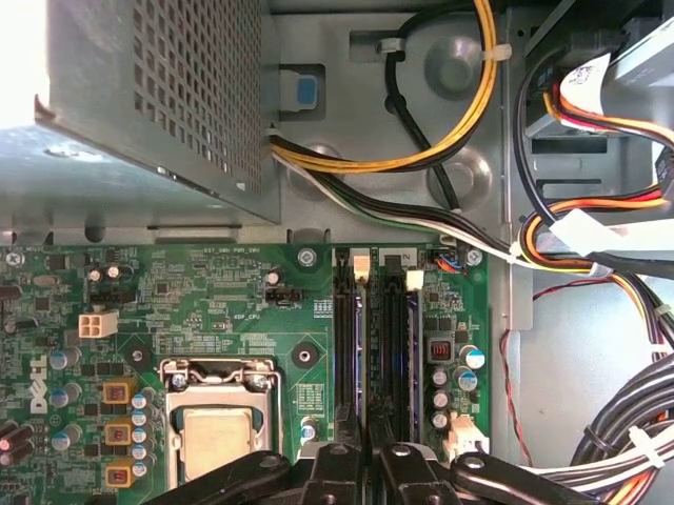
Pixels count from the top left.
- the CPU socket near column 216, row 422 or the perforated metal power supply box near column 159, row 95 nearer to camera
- the perforated metal power supply box
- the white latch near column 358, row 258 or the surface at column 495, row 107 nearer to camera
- the white latch near column 358, row 258
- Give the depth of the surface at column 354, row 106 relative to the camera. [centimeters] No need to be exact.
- about 19 centimeters
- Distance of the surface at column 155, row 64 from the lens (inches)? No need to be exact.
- about 3 inches
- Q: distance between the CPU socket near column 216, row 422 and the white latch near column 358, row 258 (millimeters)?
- about 94 millimeters
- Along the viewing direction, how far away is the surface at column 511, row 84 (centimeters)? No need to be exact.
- about 19 centimeters
